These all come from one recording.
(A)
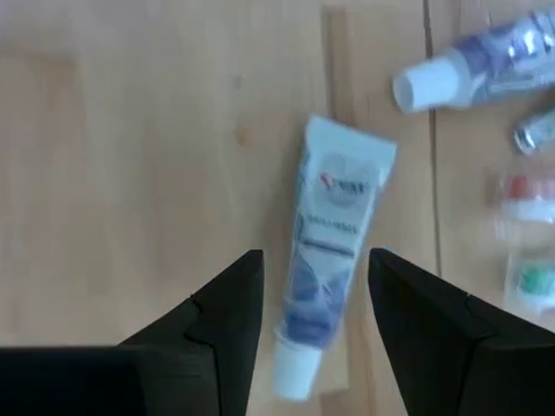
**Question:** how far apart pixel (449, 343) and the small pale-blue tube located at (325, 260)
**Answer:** approx. 7.2 cm

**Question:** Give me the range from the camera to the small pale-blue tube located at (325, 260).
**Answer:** approx. 13.4 cm

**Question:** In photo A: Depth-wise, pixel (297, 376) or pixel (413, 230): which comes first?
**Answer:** pixel (297, 376)

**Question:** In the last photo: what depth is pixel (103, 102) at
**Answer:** approx. 13.0 cm

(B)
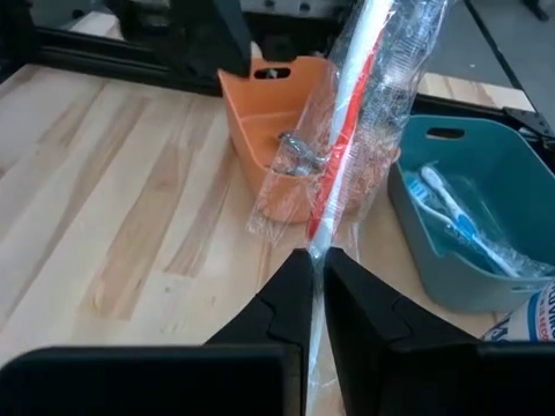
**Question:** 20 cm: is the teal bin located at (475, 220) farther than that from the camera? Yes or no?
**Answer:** yes

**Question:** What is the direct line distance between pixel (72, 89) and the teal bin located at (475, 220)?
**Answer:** approx. 51.5 cm

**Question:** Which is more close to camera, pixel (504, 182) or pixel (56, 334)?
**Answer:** pixel (56, 334)

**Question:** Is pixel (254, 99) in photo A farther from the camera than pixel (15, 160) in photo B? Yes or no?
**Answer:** no

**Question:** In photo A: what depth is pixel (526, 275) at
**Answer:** approx. 16.2 cm

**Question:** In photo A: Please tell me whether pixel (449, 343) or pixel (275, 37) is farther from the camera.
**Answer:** pixel (275, 37)

